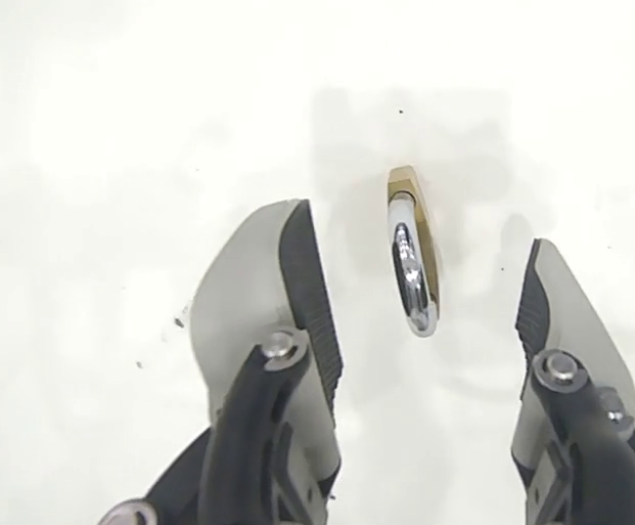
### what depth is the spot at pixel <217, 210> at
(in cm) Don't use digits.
eighteen centimetres

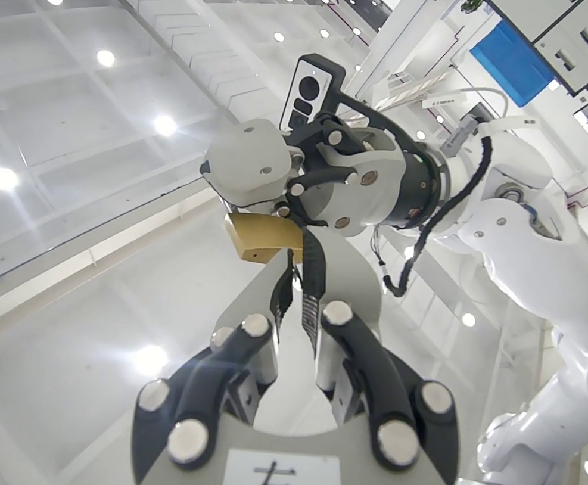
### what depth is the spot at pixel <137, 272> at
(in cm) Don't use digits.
two hundred fifty-eight centimetres

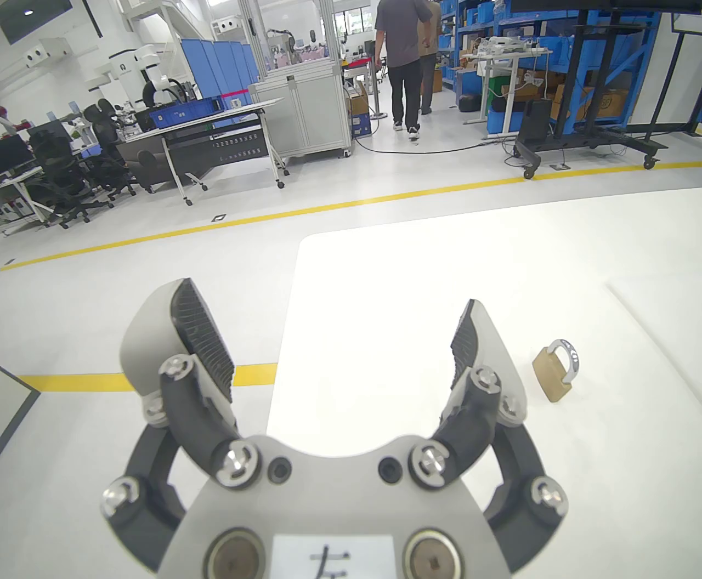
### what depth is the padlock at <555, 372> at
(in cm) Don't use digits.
twenty-four centimetres

